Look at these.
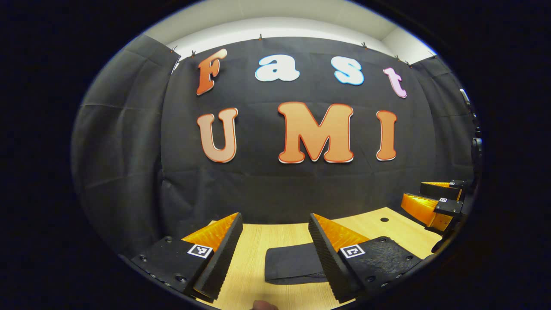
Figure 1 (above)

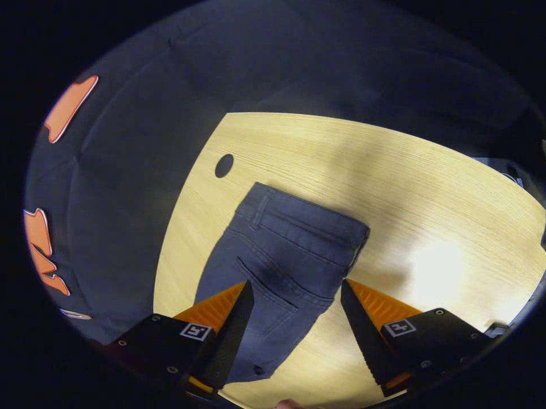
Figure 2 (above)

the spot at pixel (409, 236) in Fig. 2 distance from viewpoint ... 155 mm
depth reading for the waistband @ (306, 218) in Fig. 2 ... 223 mm
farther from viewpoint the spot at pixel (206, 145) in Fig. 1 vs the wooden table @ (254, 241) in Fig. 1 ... the spot at pixel (206, 145) in Fig. 1
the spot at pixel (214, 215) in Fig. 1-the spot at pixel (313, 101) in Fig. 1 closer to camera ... the spot at pixel (313, 101) in Fig. 1
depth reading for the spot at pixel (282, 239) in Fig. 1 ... 560 mm
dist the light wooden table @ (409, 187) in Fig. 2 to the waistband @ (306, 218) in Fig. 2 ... 133 mm
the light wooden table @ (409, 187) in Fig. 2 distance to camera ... 168 mm
